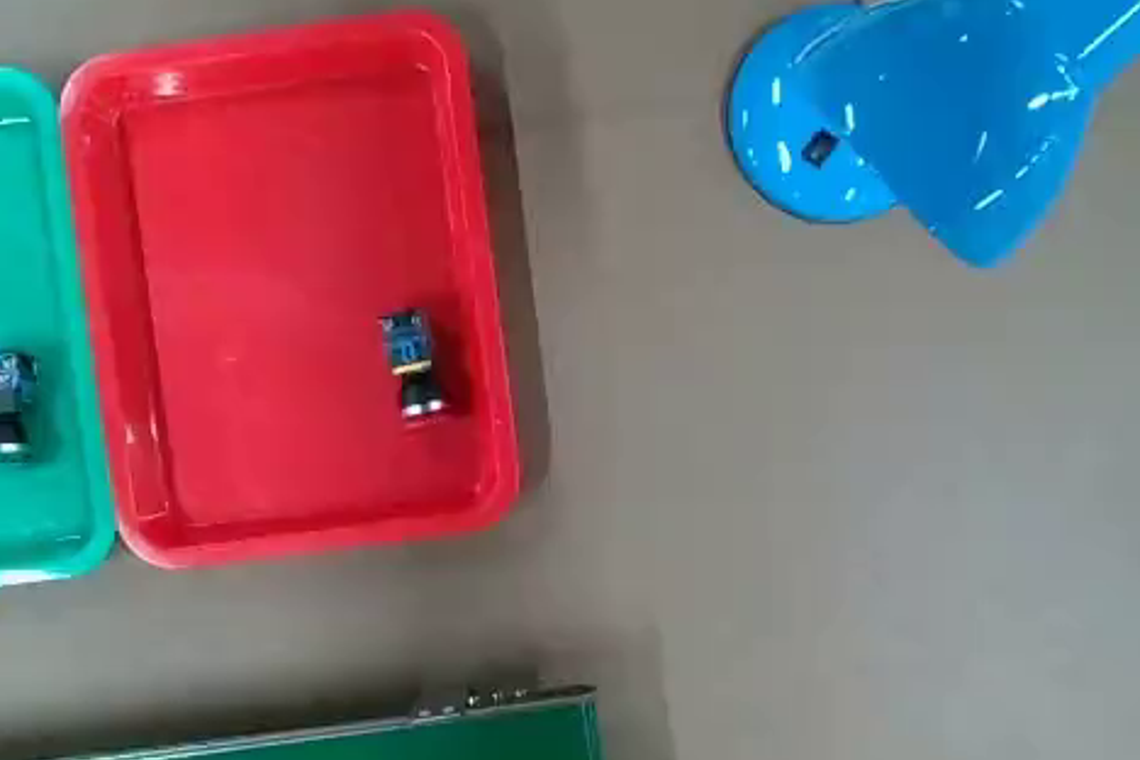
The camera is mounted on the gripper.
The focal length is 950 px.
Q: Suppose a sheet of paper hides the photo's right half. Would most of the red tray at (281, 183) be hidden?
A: no
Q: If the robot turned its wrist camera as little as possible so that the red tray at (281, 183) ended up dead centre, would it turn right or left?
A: left
